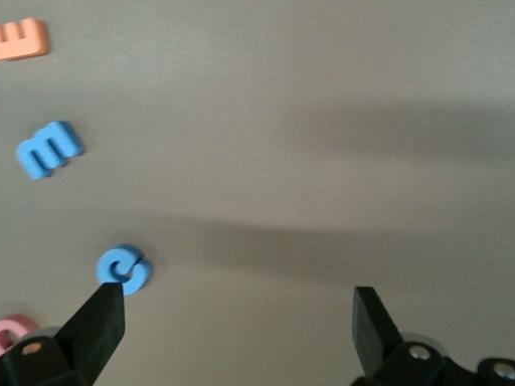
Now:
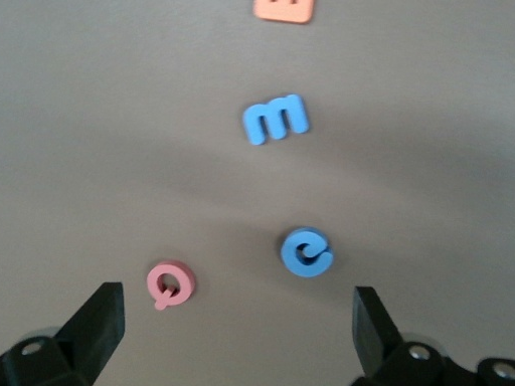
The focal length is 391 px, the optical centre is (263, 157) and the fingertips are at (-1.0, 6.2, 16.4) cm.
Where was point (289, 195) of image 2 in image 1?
[88, 218]
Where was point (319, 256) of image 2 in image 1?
[132, 270]
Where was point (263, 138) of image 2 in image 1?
[41, 171]
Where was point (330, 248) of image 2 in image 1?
[142, 259]
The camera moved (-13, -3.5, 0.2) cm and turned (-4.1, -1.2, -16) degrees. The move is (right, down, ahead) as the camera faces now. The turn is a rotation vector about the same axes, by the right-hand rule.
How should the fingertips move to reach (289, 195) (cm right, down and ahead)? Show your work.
In image 1: (88, 218)
Lens distortion: small
With the camera's turn undone = (88, 218) rotated by (4.1, 1.2, 16) degrees = (92, 141)
Disparity in x = 92 - 289 = -197 px
Pixels from centre = 92 - 263 = -171 px
Depth = (focal length · move right - pixels from centre · move ahead) / disparity = (391 · (-13) - (-171) · 0.2) / (-197) = (-5083 - (-34.2)) / (-197) = -5048.8 / (-197) = 25.6 cm
Right of the camera = (x - centre x) · depth / focal length = (289 - 263) · 25.6 / 391 = 1.7 cm
Down from the camera = (y - centre y) · depth / focal length = (195 - 157) · 25.6 / 391 = 2.5 cm
Offset = (right, down, depth) - fingertips = (1.7, 2.5, 25.6) - (-1.0, 6.2, 16.4) = (2.7, -3.7, 9.2) cm
Is that point where the fingertips would close? no
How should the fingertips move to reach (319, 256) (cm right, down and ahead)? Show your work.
In image 1: (132, 270)
Lens distortion: small
With the camera's turn undone = (132, 270) rotated by (4.1, 1.2, 16) degrees = (121, 202)
Disparity in x = 121 - 319 = -198 px
Pixels from centre = 121 - 263 = -142 px
Depth = (focal length · move right - pixels from centre · move ahead) / disparity = (391 · (-13) - (-142) · 0.2) / (-198) = (-5083 - (-28.4)) / (-198) = -5054.6 / (-198) = 25.5 cm
Right of the camera = (x - centre x) · depth / focal length = (319 - 263) · 25.5 / 391 = 3.7 cm
Down from the camera = (y - centre y) · depth / focal length = (256 - 157) · 25.5 / 391 = 6.5 cm
Offset = (right, down, depth) - fingertips = (3.7, 6.5, 25.5) - (-1.0, 6.2, 16.4) = (4.7, 0.3, 9.1) cm
Is that point where the fingertips would close? no
